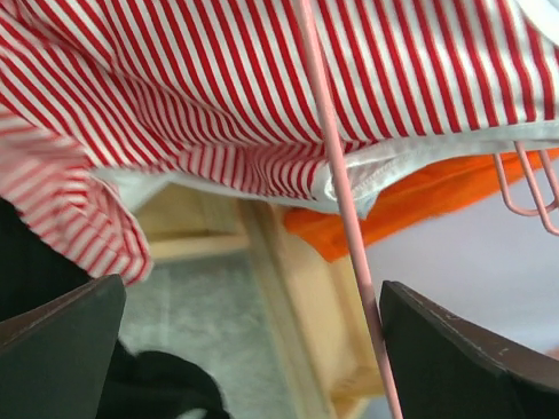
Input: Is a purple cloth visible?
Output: Nope
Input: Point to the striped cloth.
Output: x=247, y=61
